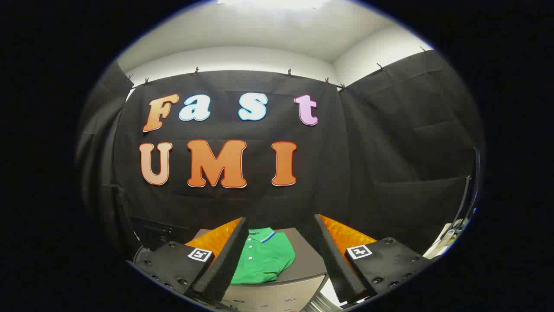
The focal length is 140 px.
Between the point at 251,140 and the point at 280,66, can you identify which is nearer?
the point at 251,140

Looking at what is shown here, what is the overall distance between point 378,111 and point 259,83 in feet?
3.29

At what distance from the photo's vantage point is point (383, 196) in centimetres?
77.3

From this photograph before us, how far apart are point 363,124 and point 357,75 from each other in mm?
875

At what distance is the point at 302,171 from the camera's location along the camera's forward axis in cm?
97.3

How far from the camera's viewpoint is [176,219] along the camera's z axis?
692mm

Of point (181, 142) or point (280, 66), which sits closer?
point (181, 142)

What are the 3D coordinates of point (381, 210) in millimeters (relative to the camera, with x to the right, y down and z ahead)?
(748, 447, 752)

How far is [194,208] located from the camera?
746 millimetres

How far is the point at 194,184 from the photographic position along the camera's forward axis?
759 millimetres

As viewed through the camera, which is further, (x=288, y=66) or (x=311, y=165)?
(x=288, y=66)

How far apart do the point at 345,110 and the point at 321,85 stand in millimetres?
364

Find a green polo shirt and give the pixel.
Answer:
(263, 256)

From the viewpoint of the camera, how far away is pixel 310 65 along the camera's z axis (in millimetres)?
1412

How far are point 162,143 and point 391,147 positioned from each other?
163.9 centimetres

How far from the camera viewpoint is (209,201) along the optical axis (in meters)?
0.78

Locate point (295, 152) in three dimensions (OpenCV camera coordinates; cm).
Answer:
(10.4, -4.3, 97.7)

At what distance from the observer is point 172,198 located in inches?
27.73
